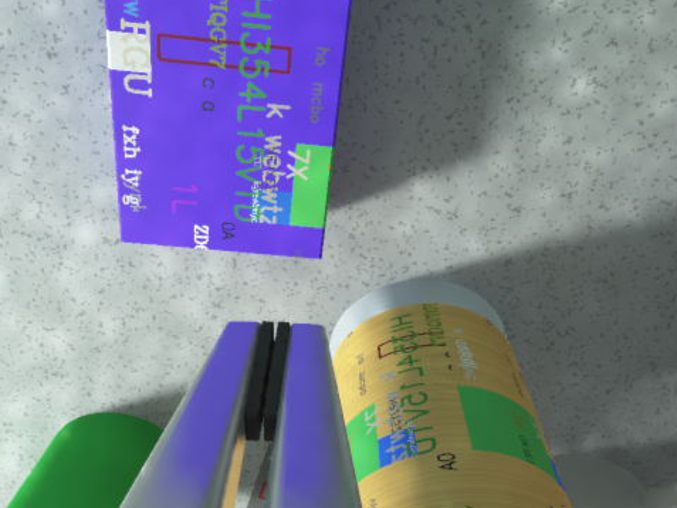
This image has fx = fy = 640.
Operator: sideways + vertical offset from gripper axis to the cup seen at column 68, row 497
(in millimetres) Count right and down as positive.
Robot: [-85, 122]
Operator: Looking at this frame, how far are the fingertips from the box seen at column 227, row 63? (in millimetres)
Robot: 83
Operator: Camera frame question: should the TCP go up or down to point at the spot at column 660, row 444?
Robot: down
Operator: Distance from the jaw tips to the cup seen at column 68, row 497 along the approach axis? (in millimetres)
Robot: 60
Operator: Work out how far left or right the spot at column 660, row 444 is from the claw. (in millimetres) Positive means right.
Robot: 152
